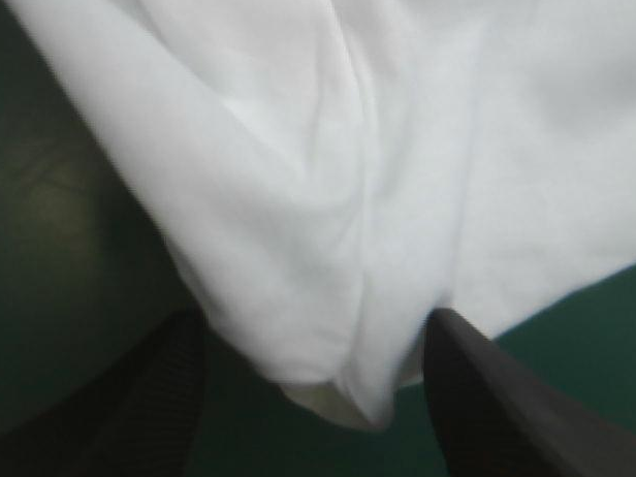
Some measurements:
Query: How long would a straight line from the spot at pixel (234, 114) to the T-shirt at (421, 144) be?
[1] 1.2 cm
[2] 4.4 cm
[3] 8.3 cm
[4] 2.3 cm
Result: 2
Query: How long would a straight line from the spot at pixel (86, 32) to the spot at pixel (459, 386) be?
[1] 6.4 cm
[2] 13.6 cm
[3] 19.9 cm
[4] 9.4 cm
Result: 4
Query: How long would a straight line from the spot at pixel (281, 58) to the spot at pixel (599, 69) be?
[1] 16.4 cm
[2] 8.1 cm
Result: 2
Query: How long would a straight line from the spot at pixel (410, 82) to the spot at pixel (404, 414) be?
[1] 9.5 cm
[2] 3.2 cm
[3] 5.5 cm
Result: 1
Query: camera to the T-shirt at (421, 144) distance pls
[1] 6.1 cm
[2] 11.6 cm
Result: 2
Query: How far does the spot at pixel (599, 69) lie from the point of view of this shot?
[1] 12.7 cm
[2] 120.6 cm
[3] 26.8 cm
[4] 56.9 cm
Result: 1
